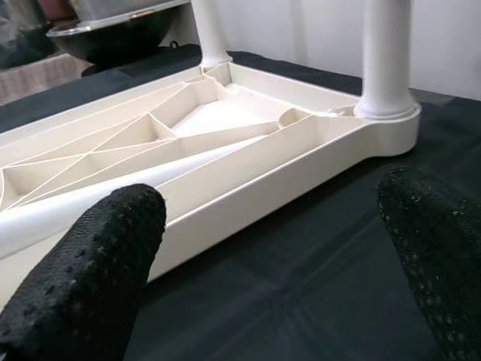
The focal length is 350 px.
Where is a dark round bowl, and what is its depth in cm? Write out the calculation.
Position in the image: (140, 42)
Edges: (62, 48), (165, 34)
Size in the image = sqrt((165 - 62)**2 + (48 - 34)**2) = 104 px
Real size ~ 26.1 cm
Distance from the camera = focal length * real size / size in the image = 350 * 26.1 / 104 = 87.8 cm
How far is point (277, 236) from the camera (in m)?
0.265
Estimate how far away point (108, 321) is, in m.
0.066
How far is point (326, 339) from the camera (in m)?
0.196
